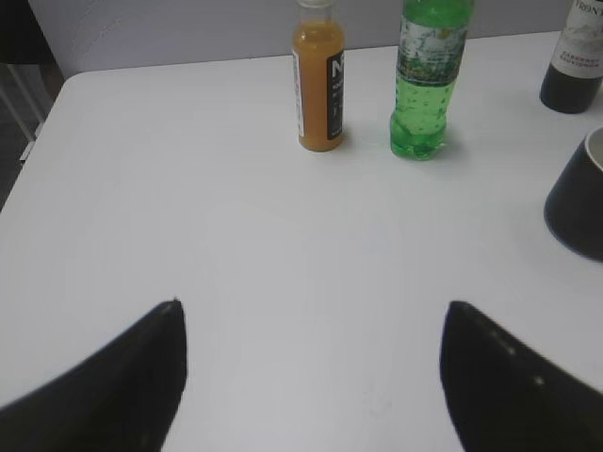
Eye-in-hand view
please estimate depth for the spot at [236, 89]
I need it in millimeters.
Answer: 586mm
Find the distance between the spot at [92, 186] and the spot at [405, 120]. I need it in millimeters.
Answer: 318mm
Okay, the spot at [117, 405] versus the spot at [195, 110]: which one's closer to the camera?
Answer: the spot at [117, 405]
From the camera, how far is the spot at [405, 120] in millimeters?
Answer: 456mm
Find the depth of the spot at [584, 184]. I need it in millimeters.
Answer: 362mm
